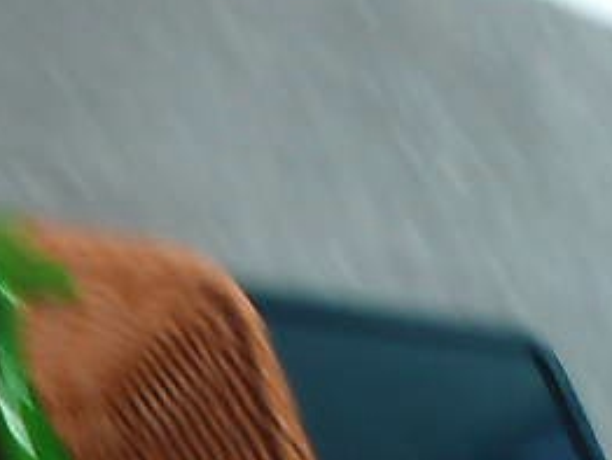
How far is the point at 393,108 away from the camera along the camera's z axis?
68.9 centimetres

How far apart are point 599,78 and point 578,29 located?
6.7cm

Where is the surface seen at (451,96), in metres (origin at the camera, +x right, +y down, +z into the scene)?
(0.101, -0.092, 0.753)

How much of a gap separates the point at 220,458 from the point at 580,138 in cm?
56.6

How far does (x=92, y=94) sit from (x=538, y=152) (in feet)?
1.263

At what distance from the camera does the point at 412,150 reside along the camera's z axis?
2.198ft

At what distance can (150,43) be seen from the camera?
56.7 cm

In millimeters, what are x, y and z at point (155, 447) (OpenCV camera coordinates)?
(-54, 78, 373)

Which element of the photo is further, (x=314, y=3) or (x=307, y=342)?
(x=314, y=3)

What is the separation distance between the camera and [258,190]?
21.32 inches

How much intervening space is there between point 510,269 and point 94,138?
282 millimetres

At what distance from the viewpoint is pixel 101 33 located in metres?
0.544

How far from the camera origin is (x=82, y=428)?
0.373m

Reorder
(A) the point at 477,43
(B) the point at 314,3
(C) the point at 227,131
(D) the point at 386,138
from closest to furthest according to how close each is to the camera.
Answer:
(C) the point at 227,131 < (D) the point at 386,138 < (B) the point at 314,3 < (A) the point at 477,43

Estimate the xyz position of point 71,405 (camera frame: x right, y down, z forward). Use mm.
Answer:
(-84, 63, 374)

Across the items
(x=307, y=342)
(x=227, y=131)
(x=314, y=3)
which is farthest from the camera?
(x=314, y=3)

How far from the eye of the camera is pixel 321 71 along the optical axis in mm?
662

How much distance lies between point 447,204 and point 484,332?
0.330ft

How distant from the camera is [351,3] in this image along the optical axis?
749 millimetres

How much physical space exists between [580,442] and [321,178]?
0.199 metres

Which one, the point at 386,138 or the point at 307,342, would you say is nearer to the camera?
the point at 307,342

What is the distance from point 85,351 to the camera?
0.368 m
